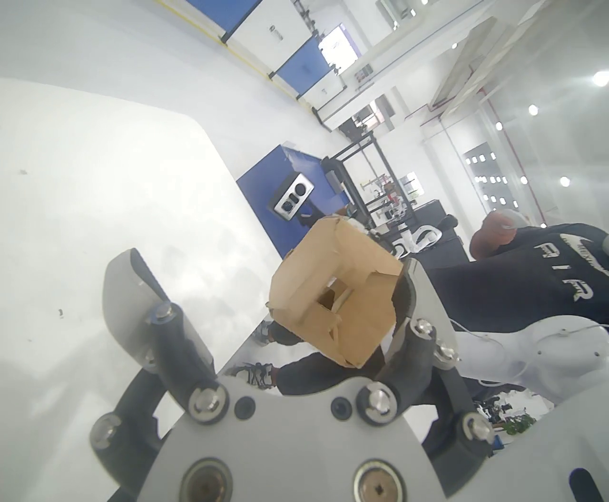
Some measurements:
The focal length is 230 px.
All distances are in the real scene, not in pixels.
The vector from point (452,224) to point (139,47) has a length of 3.87m.
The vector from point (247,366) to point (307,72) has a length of 5.28m.
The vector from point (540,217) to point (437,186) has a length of 2.52m.
